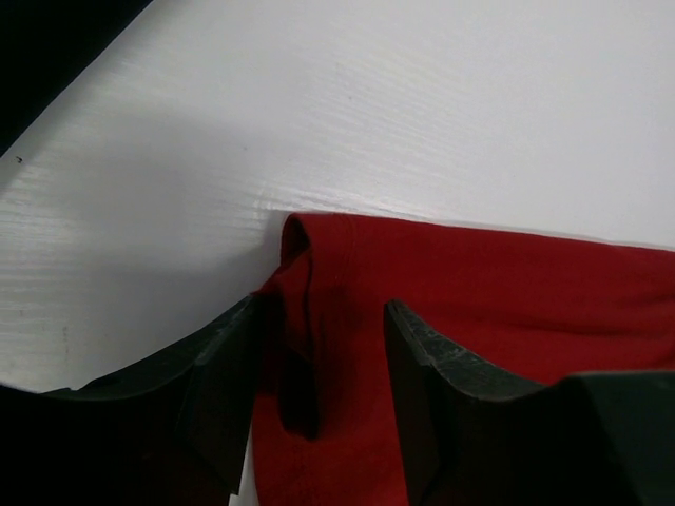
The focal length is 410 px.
### How far ahead of your fingertips is the red cloth located at <550, 308>, counting only the way the gripper faces? No need to be exact. Say it as you would aloud.
Three centimetres.

### Checking alignment with the red cloth located at <550, 308>: does the arm go left or right?
Right.

